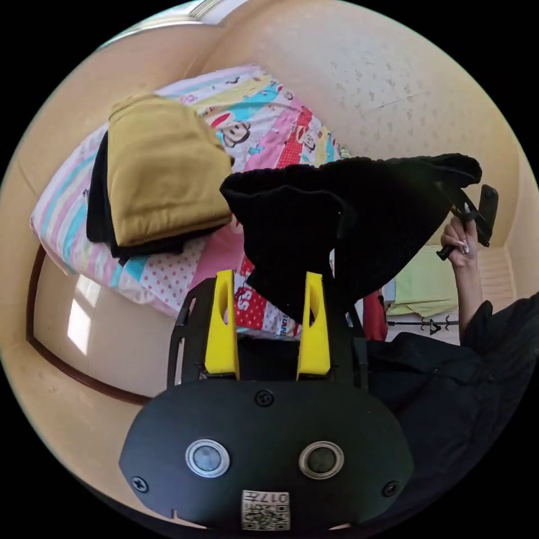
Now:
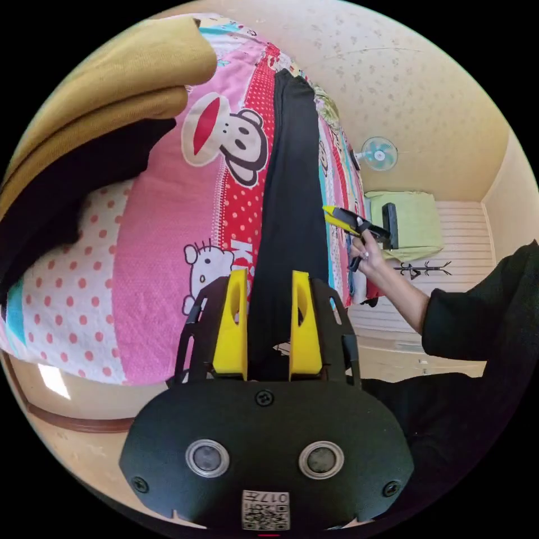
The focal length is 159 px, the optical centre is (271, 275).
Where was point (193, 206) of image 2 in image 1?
[231, 249]
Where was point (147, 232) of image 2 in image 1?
[208, 255]
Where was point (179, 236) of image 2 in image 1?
[222, 260]
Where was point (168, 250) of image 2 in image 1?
[215, 265]
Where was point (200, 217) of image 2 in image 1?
[233, 254]
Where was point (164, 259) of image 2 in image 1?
[213, 268]
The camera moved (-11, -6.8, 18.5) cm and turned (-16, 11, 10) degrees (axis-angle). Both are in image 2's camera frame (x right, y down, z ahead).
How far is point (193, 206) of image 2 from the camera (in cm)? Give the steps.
Match in image 1: (231, 249)
Lens distortion: too large to triangulate
Depth ≈ 18.2 cm
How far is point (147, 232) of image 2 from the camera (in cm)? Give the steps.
Match in image 1: (208, 255)
Lens distortion: too large to triangulate
Depth ≈ 14.0 cm
